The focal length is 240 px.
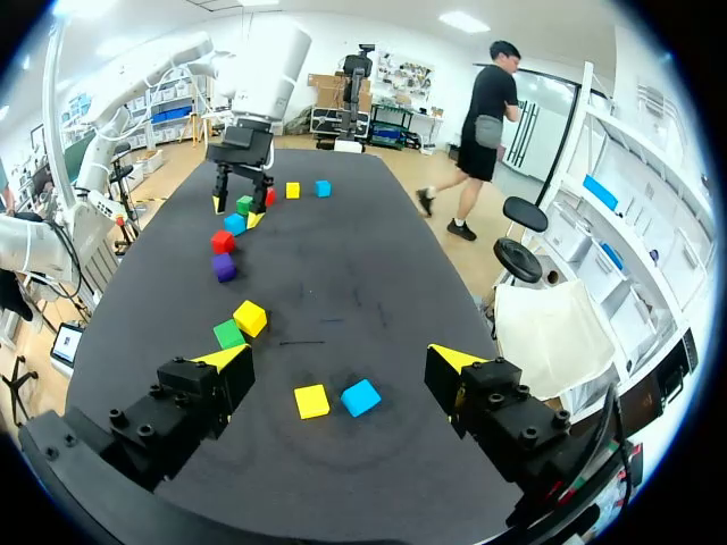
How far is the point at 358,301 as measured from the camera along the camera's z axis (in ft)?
1.174

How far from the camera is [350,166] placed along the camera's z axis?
0.769 metres

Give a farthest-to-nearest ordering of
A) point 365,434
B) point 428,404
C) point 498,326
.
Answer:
point 498,326 > point 428,404 > point 365,434

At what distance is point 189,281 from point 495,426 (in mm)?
414

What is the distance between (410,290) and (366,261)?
0.093 meters

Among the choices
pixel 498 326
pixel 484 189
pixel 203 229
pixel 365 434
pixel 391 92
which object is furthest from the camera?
pixel 391 92

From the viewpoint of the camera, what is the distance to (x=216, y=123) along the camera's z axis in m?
2.996

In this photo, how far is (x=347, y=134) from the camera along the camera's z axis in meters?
2.505

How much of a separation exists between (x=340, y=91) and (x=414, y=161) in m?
1.681

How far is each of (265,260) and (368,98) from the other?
3.825 m

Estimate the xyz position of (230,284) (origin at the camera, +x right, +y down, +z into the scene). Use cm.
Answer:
(-18.4, 3.2, 34.2)

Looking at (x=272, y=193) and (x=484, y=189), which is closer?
(x=272, y=193)

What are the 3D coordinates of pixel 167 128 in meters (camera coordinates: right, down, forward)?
(-3.372, -2.527, 2.978)

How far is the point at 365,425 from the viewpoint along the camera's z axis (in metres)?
0.224

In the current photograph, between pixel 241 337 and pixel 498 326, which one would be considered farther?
pixel 498 326

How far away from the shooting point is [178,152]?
2.807 m

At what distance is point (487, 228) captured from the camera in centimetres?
227.9

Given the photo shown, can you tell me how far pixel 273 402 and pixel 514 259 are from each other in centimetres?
118.2

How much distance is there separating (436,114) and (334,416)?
204.67 inches

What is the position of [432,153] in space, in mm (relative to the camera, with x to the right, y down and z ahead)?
(1617, -2132, 4094)

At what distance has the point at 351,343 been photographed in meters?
0.303

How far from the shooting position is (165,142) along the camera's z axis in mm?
3238

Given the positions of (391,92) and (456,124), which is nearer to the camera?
(391,92)
